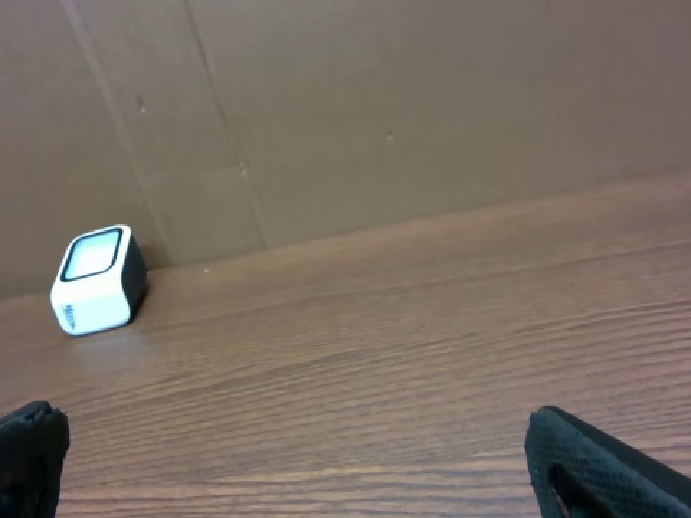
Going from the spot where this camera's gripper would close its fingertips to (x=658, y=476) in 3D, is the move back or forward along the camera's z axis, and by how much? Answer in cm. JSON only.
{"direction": "back", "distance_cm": 2.6}

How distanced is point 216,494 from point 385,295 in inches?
9.61

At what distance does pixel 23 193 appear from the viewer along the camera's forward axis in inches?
24.98

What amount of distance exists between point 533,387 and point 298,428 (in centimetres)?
16.8

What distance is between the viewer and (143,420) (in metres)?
0.382

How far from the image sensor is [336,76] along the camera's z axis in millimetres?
548

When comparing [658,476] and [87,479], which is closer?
[658,476]

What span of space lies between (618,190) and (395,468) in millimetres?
453

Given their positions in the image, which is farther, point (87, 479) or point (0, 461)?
point (87, 479)

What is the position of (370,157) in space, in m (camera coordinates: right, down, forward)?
(0.031, -0.128, 0.592)

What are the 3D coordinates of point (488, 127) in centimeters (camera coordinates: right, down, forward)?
(16.9, -15.7, 57.0)

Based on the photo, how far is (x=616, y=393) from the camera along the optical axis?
0.315 m

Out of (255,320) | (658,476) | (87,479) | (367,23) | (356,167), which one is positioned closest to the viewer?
(658,476)

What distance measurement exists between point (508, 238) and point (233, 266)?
34.4cm

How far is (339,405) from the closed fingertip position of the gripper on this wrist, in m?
0.271

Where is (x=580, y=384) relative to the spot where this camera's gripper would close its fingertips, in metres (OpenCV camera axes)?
(0.166, 0.050, 0.232)

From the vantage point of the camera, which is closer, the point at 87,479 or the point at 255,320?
the point at 87,479

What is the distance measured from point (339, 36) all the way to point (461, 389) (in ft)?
1.321

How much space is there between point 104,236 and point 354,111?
356 mm

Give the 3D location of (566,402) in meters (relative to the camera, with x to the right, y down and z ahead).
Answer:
(0.143, 0.093, 0.317)

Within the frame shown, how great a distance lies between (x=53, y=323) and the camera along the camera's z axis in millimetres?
591

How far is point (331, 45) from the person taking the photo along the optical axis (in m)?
0.533

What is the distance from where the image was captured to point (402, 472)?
29.3 cm

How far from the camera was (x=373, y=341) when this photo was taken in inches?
16.34

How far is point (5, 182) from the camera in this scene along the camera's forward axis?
0.628 metres

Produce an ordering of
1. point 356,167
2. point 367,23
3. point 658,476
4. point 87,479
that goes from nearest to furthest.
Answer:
point 658,476, point 87,479, point 367,23, point 356,167

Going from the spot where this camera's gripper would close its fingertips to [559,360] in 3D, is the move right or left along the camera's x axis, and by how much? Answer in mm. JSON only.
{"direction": "right", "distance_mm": 162}
